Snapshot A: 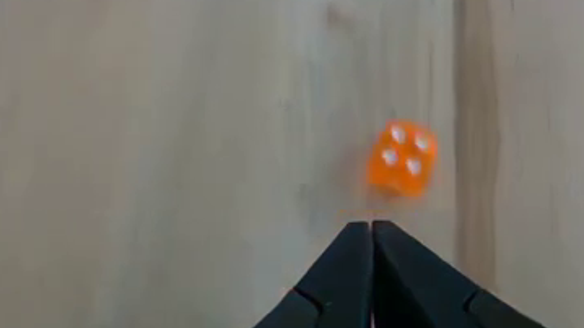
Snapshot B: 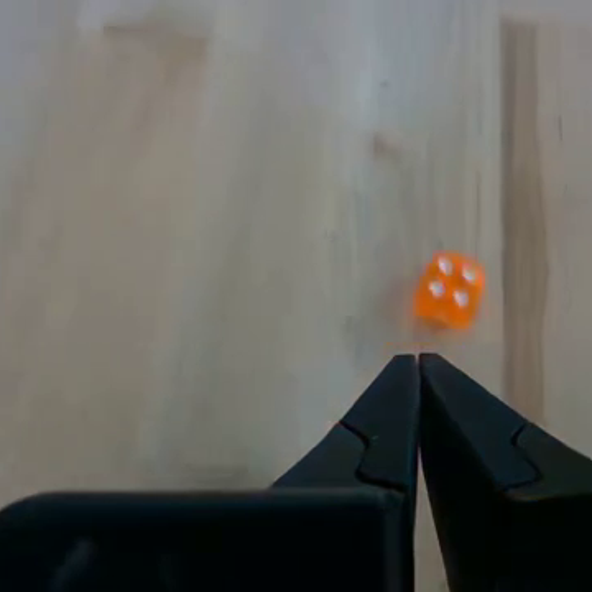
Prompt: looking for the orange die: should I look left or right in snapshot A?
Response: right

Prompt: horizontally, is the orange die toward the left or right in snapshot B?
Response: right

